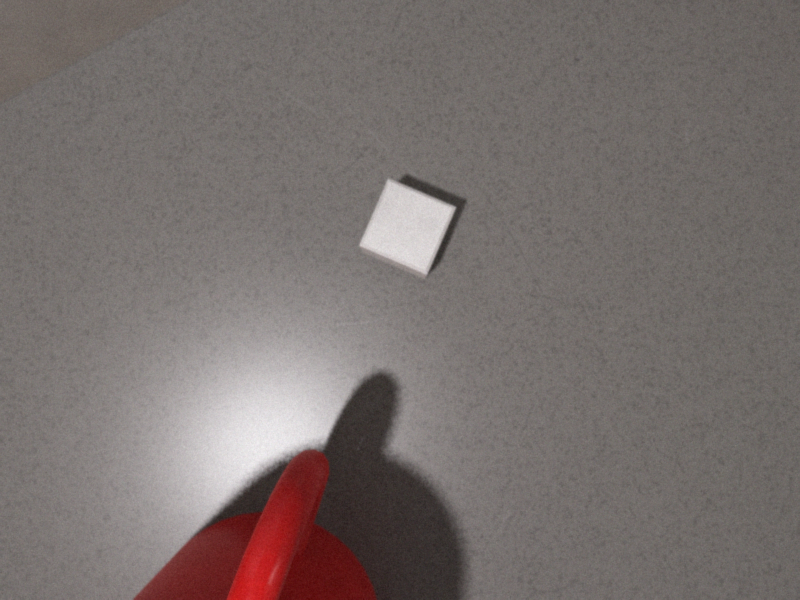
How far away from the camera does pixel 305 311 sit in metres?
0.217

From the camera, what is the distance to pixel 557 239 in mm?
217

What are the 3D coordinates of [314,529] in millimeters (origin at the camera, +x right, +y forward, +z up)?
(-29, 209, -78)

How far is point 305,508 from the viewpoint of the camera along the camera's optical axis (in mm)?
135

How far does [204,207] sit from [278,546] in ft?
0.432

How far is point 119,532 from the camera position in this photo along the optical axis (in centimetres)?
21.4

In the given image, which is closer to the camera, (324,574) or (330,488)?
(324,574)

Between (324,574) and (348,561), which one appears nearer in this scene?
(324,574)

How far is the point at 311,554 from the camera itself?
0.190 metres

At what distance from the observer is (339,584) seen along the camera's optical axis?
18.5 cm

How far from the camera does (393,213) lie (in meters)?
0.194

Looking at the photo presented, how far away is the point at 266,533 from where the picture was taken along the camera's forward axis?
0.414 feet

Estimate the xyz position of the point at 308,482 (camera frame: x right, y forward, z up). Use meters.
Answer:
(-0.021, 0.141, -0.042)

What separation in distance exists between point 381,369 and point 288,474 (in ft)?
0.254

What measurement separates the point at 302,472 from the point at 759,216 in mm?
180

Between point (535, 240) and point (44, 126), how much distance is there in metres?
0.178

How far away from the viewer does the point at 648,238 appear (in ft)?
0.713

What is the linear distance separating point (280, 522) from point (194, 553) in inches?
2.85

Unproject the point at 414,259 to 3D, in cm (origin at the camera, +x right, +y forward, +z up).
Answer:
(0.5, 19.4, 1.3)

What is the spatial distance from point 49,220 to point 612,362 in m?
0.204
